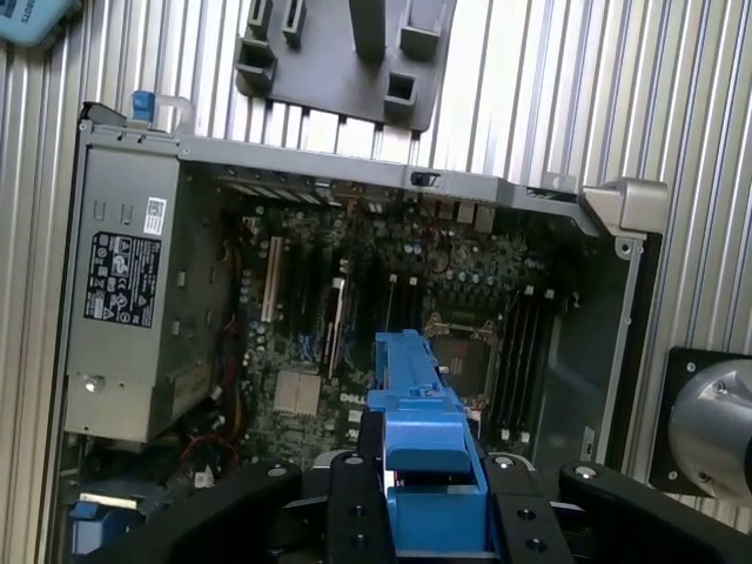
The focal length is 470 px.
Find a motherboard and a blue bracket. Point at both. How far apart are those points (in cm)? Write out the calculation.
Motherboard: pixel (471, 275), depth: about 48.3 cm
Blue bracket: pixel (427, 431), depth: about 11.5 cm
Offset in the image plane: about 10.0 cm
Depth offset = 48.3 - 11.5 = 36.8 cm
Total distance = sqrt(offset in the image plane^2 + depth offset^2) = sqrt(10.0^2 + 36.8^2) = 38.1 cm
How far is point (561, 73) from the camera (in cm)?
48.9
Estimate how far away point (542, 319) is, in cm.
48.4
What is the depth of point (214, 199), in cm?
39.7
